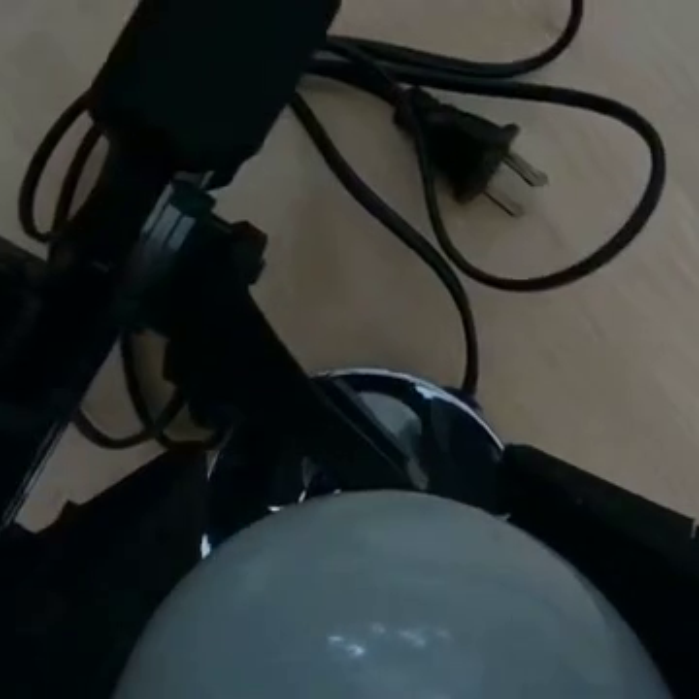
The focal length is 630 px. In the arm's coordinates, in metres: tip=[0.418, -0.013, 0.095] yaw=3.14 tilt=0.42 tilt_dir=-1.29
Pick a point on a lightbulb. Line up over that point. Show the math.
Lightbulb: at (393, 602)
Spot straight below the gripper: (358, 460)
Gap right in the image ≈ 0.004 m
Gap up in the image ≈ -0.007 m
Image right, in the arm's axes = (cos(yaw), sin(yaw)) = (cos(3.14), sin(3.14)) = (-1.000, 0.002)
Image up, in the arm's axes = (-sin(yaw), cos(yaw)) = (-0.002, -1.000)
Move = gap right × image right + gap up × image up = 0.004 × (-1.000, 0.002) + (-0.007) × (-0.002, -1.000) = (-0.004, 0.007) m
Goal = tip + move = (0.418, -0.013) + (-0.004, 0.007) = (0.414, -0.006) m
Length of the move = √((-0.004)² + 0.007²) = 0.008 m
Lined up already (within 0.02 m)? 0.008 < 0.02, so yes
